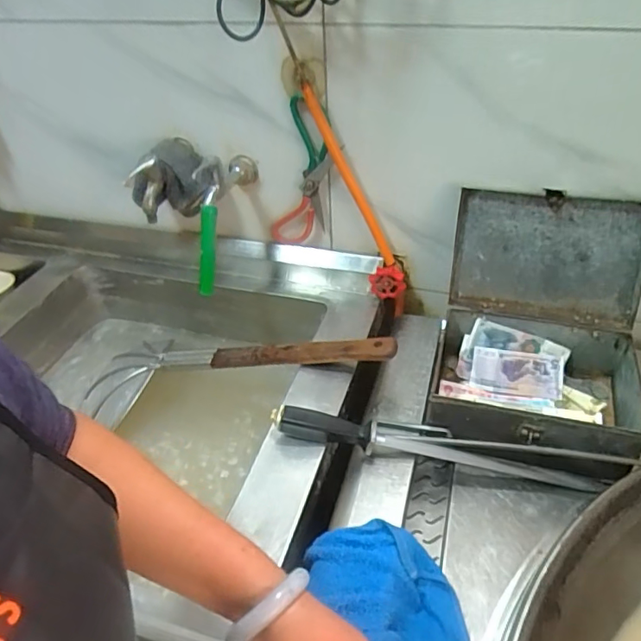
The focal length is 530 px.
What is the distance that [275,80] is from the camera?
22.54 inches

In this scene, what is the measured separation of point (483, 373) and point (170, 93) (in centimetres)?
53.8

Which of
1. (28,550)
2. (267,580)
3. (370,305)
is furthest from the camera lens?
(370,305)

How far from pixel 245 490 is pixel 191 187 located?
1.280 ft

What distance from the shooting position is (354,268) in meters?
0.79

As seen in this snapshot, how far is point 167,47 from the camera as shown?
561mm

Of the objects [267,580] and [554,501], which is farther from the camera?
[554,501]

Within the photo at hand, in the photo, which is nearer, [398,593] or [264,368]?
[398,593]

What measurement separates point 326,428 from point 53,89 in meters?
0.54

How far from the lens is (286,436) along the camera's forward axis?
0.65 m

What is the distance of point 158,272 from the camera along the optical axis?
0.85 meters

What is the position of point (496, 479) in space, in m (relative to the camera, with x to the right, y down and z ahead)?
(0.219, 0.199, 0.657)

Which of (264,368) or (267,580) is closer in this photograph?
(267,580)

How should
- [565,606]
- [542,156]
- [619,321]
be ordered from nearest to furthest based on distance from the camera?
1. [565,606]
2. [542,156]
3. [619,321]

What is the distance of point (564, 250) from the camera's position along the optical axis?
2.120 feet

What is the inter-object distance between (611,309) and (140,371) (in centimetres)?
64.6

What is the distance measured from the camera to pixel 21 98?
67.0 centimetres

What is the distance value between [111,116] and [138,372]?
355 mm

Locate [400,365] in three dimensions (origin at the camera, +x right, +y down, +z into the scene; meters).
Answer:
(0.114, 0.064, 0.748)

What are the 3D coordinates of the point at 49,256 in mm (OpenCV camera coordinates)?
(-429, -102, 834)

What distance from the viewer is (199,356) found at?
30.11 inches

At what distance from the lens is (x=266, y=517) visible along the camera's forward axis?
58.4cm

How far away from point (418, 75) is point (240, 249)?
0.38m
